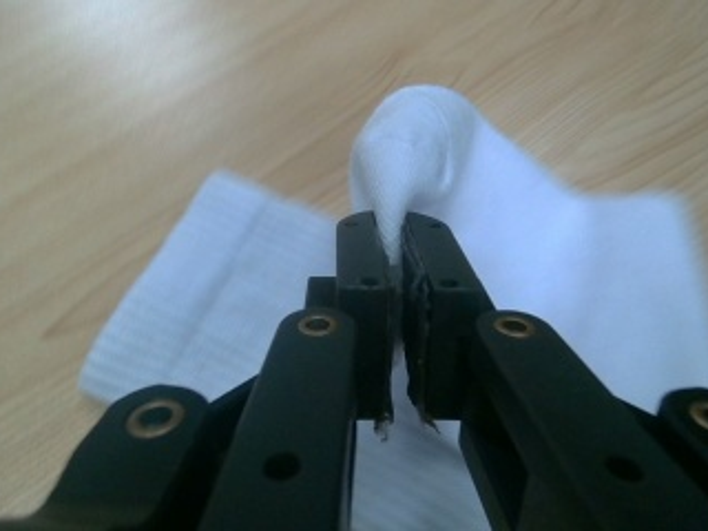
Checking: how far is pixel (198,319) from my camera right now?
Pixel (198,319) sits about 12.7 cm away.

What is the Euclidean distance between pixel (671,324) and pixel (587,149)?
They're about 5.7 cm apart.

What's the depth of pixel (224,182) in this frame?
I'd estimate 14.3 cm.

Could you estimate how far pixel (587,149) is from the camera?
Close to 14.9 cm.

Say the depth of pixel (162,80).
Close to 15.9 cm.

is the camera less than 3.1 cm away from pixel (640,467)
no

